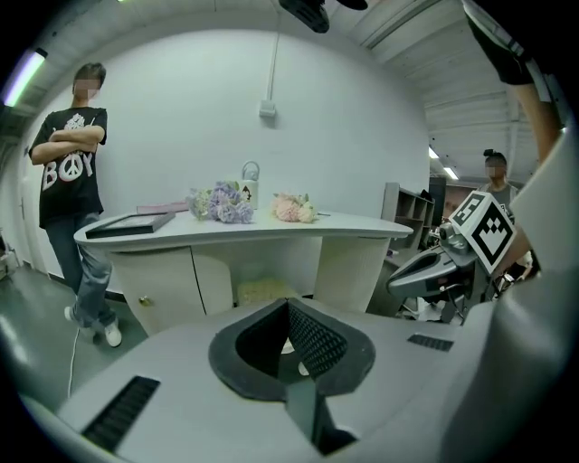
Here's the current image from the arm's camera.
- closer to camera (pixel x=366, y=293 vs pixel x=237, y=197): pixel x=237, y=197
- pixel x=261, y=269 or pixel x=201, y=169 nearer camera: pixel x=201, y=169
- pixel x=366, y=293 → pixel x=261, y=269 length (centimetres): 61.5
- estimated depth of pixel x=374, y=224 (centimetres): 41.3
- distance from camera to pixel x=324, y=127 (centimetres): 71.5
